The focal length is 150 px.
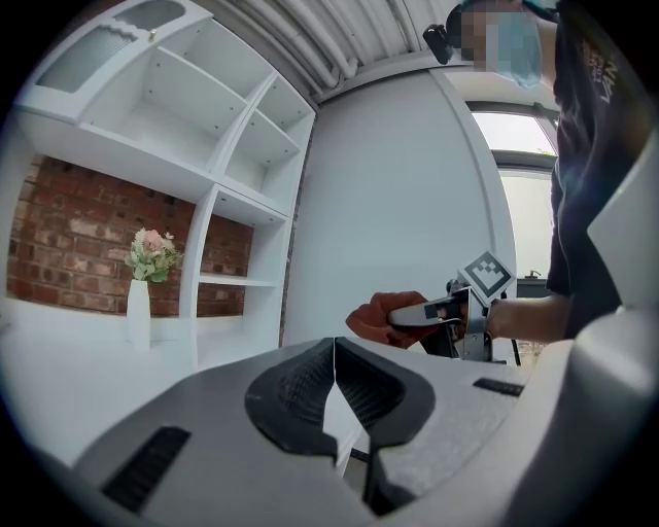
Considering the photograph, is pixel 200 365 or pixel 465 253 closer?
pixel 200 365

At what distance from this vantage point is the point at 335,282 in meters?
0.80

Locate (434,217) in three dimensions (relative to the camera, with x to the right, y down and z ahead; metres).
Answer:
(0.444, -0.193, 0.591)

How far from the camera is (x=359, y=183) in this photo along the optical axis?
811 mm

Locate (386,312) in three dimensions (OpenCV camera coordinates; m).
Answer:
(0.091, 0.083, 0.242)

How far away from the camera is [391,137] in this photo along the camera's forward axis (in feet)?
2.44

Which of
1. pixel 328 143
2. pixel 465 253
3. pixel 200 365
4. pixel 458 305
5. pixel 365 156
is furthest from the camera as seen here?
pixel 328 143

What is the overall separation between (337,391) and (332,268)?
57.4 centimetres

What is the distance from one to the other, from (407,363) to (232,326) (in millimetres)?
743

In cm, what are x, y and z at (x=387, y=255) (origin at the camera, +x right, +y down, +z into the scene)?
(25.3, -2.8, 67.9)

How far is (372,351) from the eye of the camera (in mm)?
83

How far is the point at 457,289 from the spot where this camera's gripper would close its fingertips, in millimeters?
186

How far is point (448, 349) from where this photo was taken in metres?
0.20

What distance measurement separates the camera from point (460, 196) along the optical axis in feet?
1.76

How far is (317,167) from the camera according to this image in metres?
1.01

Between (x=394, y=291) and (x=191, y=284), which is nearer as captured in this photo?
(x=191, y=284)

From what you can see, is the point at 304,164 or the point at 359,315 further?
the point at 304,164

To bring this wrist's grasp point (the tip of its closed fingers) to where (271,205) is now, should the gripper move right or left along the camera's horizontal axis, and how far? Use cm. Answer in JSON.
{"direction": "left", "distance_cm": 21.5}

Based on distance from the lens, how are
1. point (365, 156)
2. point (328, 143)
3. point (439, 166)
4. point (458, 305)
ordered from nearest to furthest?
point (458, 305), point (439, 166), point (365, 156), point (328, 143)

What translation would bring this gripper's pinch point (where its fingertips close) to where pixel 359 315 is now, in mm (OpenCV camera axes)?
(40, 38, 146)

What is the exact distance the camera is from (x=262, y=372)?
60mm

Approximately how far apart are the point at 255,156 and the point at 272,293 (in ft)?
2.13

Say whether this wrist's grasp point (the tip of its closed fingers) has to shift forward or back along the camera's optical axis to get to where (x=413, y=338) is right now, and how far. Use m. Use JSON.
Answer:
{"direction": "forward", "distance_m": 0.102}

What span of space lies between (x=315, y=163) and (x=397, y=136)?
0.59 meters

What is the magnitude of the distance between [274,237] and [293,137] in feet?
1.78

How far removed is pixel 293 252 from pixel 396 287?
65.4 centimetres

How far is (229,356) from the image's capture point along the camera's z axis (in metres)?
0.39
